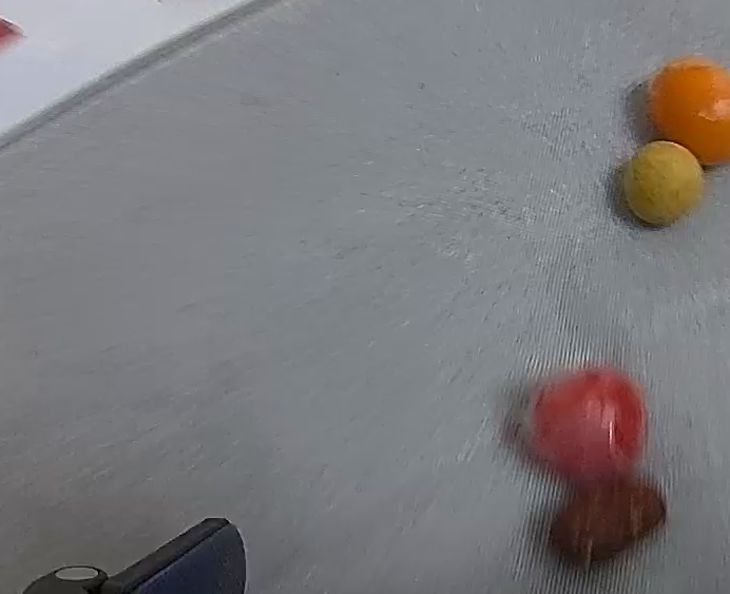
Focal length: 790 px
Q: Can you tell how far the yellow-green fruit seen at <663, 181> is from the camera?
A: Approximately 226 mm.
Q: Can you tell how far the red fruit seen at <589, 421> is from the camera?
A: Approximately 184 mm.
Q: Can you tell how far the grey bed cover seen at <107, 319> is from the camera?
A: Approximately 242 mm.
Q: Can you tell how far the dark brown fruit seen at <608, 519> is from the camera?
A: Approximately 181 mm.
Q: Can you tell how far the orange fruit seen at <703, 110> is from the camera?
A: Approximately 228 mm.
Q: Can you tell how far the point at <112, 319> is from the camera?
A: Approximately 241 mm.
